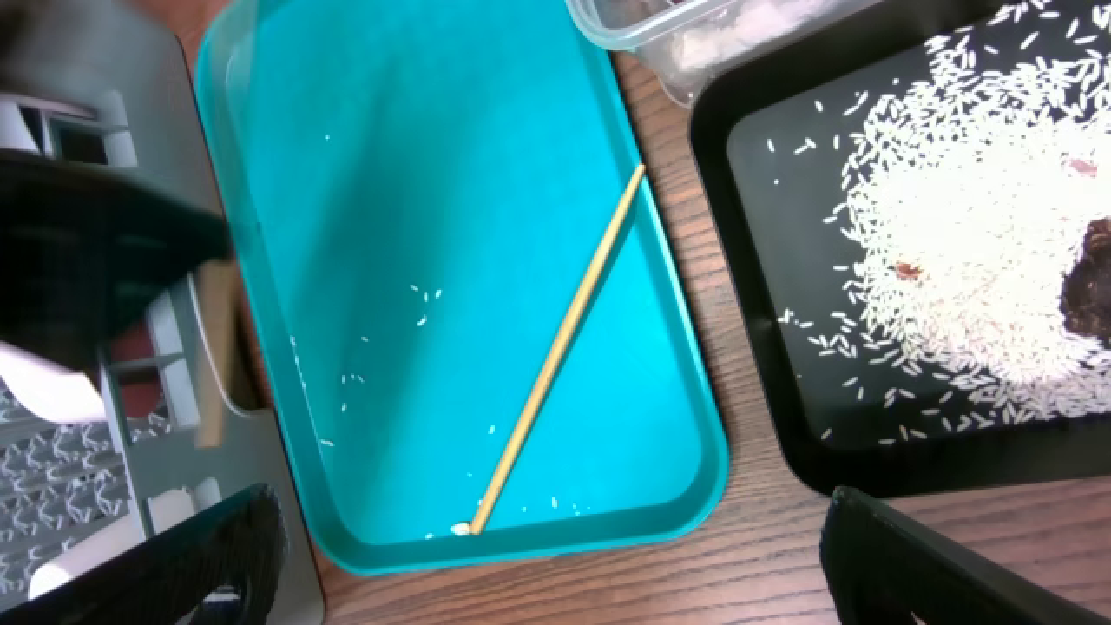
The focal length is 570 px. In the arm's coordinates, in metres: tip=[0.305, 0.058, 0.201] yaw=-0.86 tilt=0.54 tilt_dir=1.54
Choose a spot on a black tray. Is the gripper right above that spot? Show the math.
Black tray: at (1044, 450)
Going straight down, the gripper lands at: (720, 351)
Gap right in the picture: about 0.128 m
Gap up in the picture: about -0.030 m
Picture right, in the arm's axes = (cos(yaw), sin(yaw)) = (cos(-0.86), sin(-0.86)) = (0.652, -0.758)
Picture up, in the arm's axes = (-sin(yaw), cos(yaw)) = (0.758, 0.652)
Move = gap right * picture right + gap up * picture up = 0.128 * (0.652, -0.758) + (-0.030) * (0.758, 0.652) = (0.061, -0.117) m
Goal = tip + move = (0.305, 0.058) + (0.061, -0.117) = (0.366, -0.059) m
Length of the move = sqrt(0.061^2 + (-0.117)^2) = 0.132 m
Lined up (within 0.02 m)? 0.132 >= 0.02, so no
